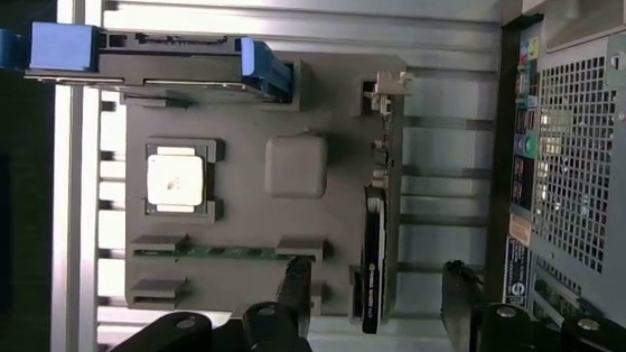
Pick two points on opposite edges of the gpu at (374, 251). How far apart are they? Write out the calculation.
Physical span ≈ 9.5 cm
Edge pixels: (373, 333), (375, 186)
Span in the image = √((375 − 373)² + (333 − 186)²) = 147 px
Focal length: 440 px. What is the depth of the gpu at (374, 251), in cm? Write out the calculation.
Distance = focal length × physical span ÷ span in the image = 440 × 9.5 ÷ 147 = 28.4 cm
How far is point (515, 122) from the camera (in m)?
0.338
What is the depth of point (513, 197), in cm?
33.7
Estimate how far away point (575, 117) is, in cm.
25.5
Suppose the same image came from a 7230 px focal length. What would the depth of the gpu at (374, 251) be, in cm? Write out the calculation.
Distance = focal length × physical span ÷ span in the image = 7230 × 9.5 ÷ 147 = 467.2 cm
